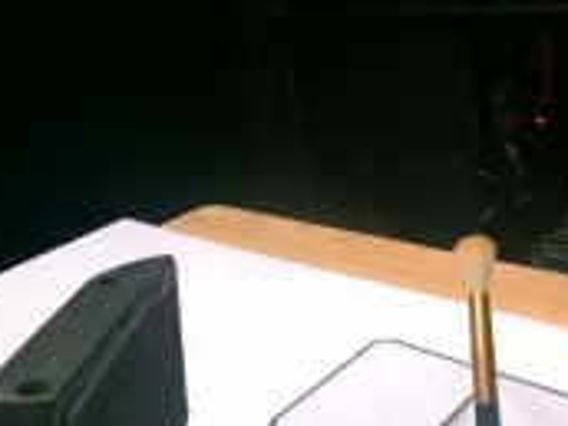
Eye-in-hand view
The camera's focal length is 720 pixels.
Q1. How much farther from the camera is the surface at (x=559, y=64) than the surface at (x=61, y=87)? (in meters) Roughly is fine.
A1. 0.7

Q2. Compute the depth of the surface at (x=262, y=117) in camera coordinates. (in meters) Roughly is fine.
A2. 1.6

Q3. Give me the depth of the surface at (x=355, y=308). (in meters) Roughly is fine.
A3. 0.5

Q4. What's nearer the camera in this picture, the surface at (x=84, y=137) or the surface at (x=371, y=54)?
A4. surface at (x=84, y=137)

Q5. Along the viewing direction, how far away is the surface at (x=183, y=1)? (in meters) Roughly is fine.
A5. 1.5

